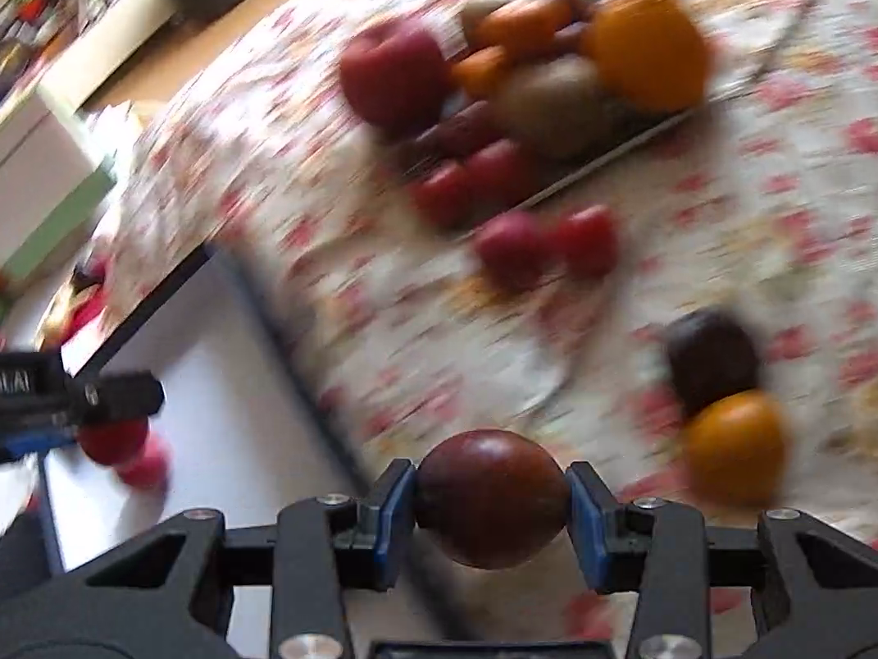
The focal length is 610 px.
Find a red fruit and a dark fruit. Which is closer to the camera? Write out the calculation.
Red fruit: pixel (585, 237), depth ≈ 26.0 cm
Dark fruit: pixel (489, 492), depth ≈ 12.0 cm
Comparison: 12.0 < 26.0
Closer: dark fruit
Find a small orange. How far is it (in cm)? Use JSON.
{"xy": [649, 52], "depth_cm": 27.2}
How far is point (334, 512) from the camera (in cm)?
9.5
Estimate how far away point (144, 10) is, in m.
2.02
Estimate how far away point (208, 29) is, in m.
1.96
